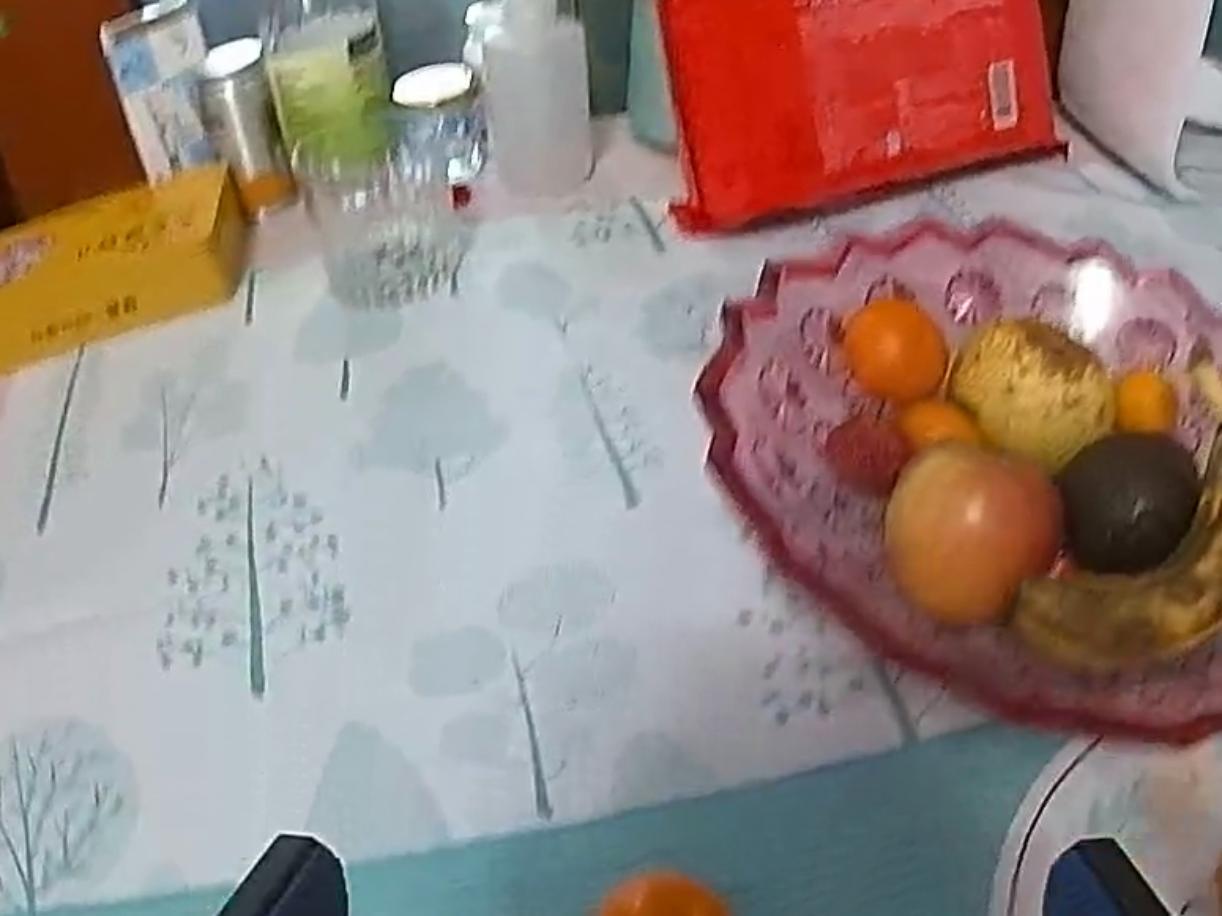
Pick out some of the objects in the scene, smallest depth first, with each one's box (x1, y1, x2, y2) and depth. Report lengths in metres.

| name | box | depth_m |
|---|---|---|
| red apple | [885, 443, 1063, 626] | 0.316 |
| dark avocado | [1058, 432, 1200, 574] | 0.337 |
| orange fruit | [897, 397, 984, 451] | 0.372 |
| orange fruit | [840, 296, 949, 404] | 0.376 |
| orange fruit | [1115, 369, 1179, 434] | 0.377 |
| clear drinking glass | [295, 153, 467, 307] | 0.463 |

